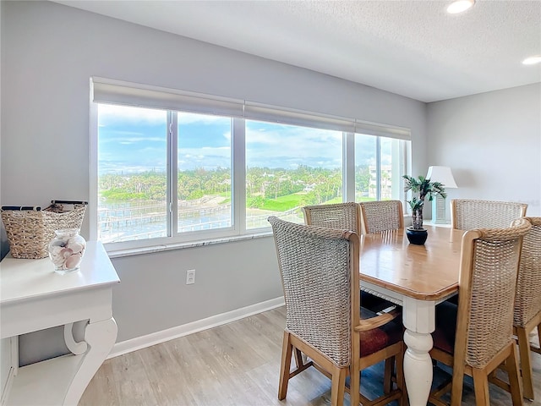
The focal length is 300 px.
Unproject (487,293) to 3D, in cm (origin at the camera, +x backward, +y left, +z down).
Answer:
(-122, -89, 37)

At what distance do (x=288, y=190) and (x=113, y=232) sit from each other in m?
1.63

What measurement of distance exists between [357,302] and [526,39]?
2484 millimetres

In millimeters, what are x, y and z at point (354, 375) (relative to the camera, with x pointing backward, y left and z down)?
(-1250, -354, 728)

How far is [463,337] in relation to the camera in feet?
4.05

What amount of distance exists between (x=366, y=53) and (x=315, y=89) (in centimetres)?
62

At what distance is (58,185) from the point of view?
183 centimetres

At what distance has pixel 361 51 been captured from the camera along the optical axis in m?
2.47

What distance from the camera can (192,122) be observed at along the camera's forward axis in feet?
7.84

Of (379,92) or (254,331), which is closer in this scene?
(254,331)

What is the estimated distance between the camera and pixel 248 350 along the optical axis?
2.08m

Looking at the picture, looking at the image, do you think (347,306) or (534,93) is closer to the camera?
(347,306)

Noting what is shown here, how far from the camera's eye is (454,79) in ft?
10.4

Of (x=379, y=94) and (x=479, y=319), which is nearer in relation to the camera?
(x=479, y=319)

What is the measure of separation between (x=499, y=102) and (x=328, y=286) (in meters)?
3.74

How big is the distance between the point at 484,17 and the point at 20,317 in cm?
291

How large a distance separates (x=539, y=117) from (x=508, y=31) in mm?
1749

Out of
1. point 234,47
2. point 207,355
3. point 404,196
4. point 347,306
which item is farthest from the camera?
point 404,196

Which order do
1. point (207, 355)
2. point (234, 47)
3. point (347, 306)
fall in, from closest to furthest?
point (347, 306) → point (207, 355) → point (234, 47)

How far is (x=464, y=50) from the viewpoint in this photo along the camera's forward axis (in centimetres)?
242

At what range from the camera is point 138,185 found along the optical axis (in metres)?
2.19

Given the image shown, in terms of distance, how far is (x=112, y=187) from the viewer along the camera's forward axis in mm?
2090

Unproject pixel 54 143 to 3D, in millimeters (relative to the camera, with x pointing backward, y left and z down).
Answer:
(-1819, 1325, -366)
